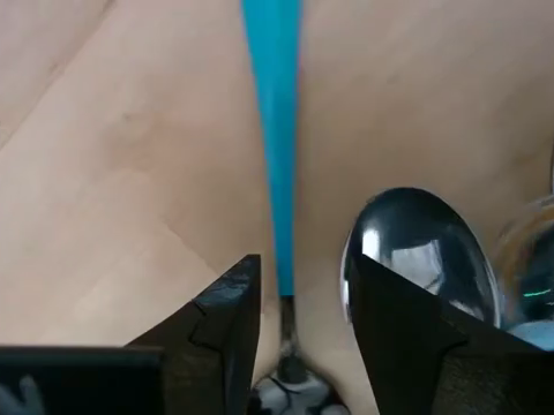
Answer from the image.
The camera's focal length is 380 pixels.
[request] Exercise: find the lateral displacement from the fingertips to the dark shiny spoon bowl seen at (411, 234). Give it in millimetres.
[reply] Right 25 millimetres
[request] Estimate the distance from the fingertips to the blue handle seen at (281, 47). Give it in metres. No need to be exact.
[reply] 0.06 metres
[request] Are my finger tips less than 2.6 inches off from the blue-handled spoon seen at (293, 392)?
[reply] Yes
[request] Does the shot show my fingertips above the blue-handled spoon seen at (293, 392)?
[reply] Yes
